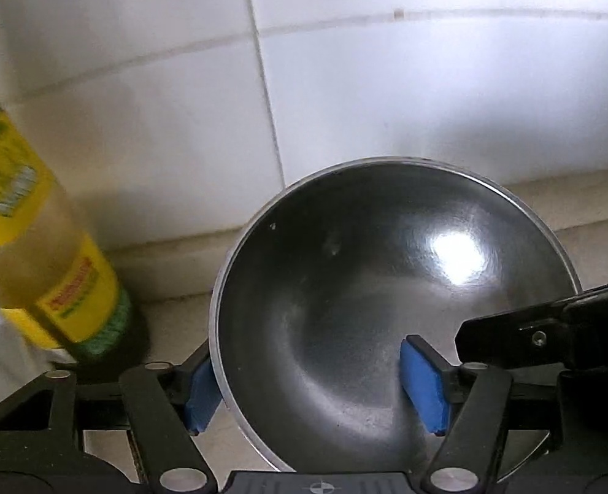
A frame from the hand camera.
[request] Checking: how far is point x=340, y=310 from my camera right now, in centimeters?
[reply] About 16.5cm.
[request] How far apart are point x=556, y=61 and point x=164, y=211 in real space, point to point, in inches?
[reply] Close to 9.9in.
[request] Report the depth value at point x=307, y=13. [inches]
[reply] Around 7.7in.
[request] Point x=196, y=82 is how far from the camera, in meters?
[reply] I'd estimate 0.216m.
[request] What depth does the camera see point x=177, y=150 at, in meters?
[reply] Point x=177, y=150 sits about 0.244m away.
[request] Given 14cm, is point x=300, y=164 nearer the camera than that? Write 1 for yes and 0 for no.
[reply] 0
